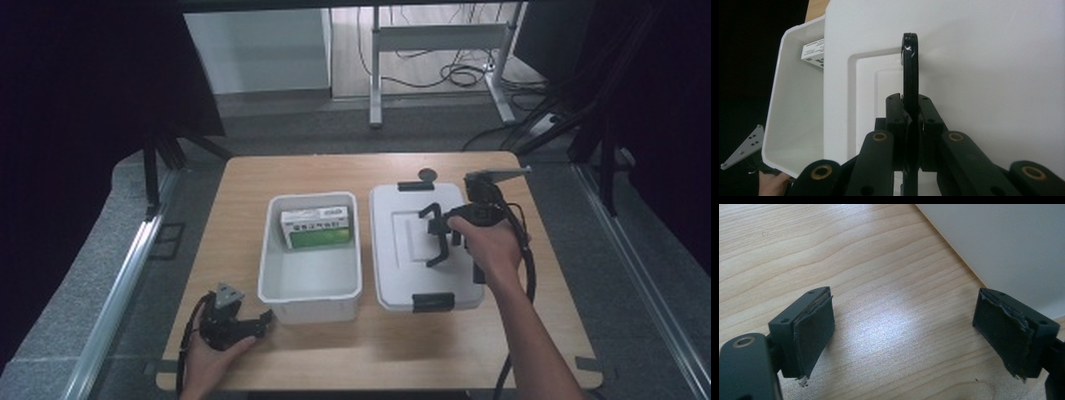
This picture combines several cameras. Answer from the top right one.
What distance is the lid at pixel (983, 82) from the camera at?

4.8 in, roughly.

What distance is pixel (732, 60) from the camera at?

35.3 in, roughly.

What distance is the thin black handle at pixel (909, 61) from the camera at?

3.4 in, roughly.

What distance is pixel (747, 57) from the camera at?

36.7 in, roughly.

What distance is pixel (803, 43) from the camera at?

13.7 in, roughly.

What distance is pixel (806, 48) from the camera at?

13.1 in, roughly.

